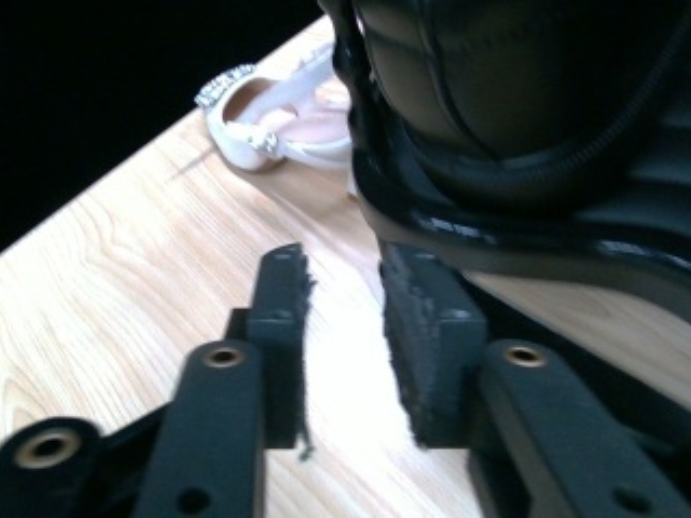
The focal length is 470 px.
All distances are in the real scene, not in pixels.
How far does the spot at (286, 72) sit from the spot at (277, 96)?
17 centimetres.
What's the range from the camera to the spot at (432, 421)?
8 centimetres.
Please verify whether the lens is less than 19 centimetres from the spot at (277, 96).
No.
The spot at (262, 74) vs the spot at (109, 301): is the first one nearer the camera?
No.
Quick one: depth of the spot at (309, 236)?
33 centimetres.
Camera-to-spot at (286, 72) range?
43 centimetres.
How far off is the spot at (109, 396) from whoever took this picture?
29 centimetres.
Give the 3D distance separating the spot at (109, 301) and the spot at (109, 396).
8 centimetres.
